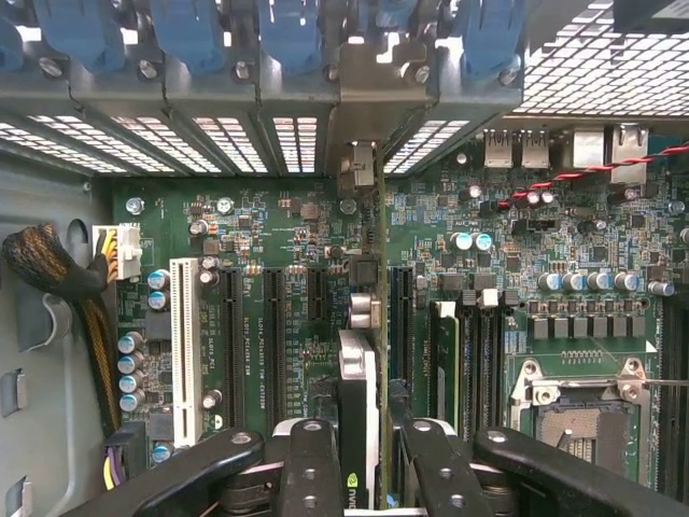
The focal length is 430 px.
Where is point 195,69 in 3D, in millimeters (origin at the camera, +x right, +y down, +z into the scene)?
(-32, -42, 90)

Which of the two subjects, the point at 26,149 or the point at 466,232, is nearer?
the point at 26,149

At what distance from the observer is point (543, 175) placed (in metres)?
0.21

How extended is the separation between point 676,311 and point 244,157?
0.745ft

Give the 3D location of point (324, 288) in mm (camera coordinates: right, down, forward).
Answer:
(-9, 12, 204)

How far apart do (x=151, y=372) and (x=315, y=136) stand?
144mm

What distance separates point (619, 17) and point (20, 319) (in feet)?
0.62

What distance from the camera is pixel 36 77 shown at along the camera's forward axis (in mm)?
91

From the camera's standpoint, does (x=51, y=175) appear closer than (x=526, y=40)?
No

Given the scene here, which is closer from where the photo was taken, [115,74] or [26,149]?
[115,74]

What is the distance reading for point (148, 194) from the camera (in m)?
0.20

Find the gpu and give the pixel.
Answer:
(357, 324)

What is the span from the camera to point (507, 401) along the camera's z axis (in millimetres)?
216

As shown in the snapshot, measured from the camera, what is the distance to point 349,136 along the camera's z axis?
12.4 centimetres

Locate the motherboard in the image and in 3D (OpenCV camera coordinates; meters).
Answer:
[270,226], at (-0.035, -0.018, 0.204)

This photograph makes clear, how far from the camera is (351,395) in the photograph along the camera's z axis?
12.9 cm

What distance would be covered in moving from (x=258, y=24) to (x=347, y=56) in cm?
2.0

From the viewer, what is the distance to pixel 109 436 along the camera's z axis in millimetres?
198

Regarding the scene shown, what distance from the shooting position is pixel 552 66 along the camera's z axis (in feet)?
0.42
